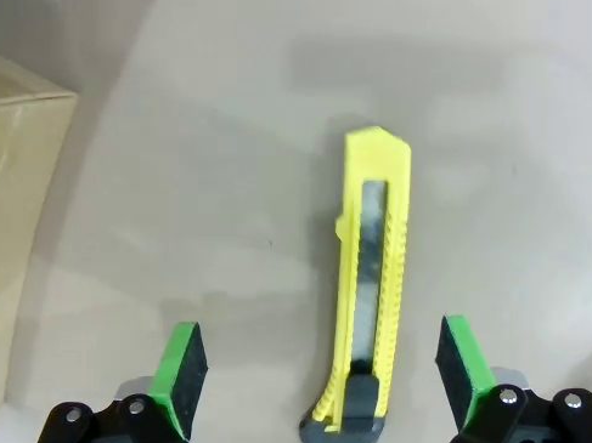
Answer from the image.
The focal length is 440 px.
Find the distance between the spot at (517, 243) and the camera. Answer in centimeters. About 16.2 cm.
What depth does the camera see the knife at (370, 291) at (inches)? About 6.4 in.
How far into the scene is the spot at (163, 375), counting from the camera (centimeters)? About 12.0 cm.
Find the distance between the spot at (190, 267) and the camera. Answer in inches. About 6.5 in.
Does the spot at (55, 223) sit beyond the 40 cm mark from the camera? No.
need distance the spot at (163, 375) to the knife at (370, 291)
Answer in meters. About 0.082 m.
